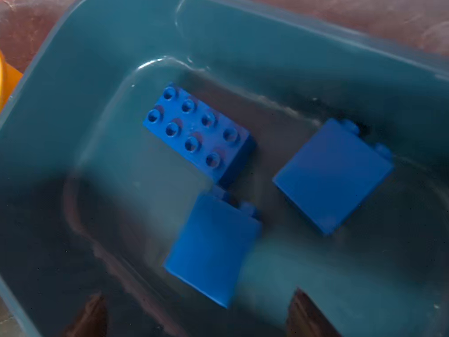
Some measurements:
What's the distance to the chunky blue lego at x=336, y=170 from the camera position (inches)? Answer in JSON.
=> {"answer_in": 5.1}
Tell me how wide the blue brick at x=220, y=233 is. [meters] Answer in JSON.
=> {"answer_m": 0.032}
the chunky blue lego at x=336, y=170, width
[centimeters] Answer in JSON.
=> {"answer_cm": 3.9}
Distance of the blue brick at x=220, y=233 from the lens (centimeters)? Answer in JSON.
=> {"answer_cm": 14.1}
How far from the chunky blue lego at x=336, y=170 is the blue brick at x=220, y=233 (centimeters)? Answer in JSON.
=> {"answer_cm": 5.8}
